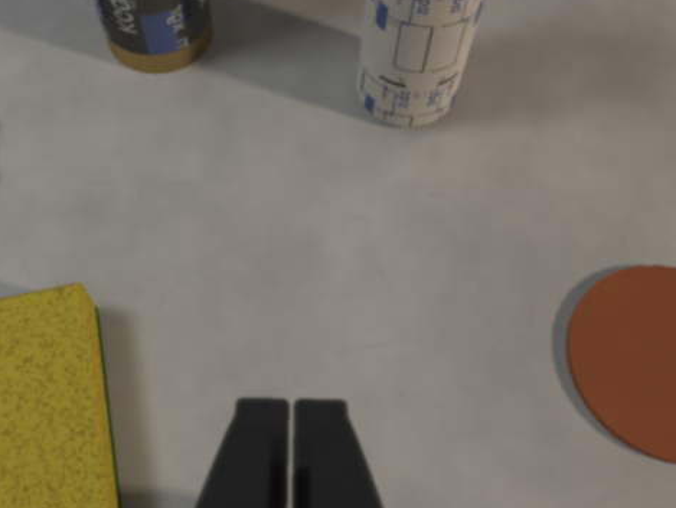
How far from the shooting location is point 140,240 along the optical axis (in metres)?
0.35

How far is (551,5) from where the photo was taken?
43.6cm

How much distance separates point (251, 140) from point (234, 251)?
6.6 centimetres

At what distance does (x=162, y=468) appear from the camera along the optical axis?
1.007 ft

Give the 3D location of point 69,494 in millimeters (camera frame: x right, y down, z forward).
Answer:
(-102, 91, 273)

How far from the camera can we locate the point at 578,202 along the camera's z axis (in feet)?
1.23

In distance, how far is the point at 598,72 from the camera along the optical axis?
0.41 metres

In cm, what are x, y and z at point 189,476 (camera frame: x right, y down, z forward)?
(-6.3, 9.4, 30.6)

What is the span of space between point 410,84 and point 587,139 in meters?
0.10

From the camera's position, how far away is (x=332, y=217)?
14.39 inches

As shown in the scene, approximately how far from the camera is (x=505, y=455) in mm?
318

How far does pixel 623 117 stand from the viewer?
0.40m

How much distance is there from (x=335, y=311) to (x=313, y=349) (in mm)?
22
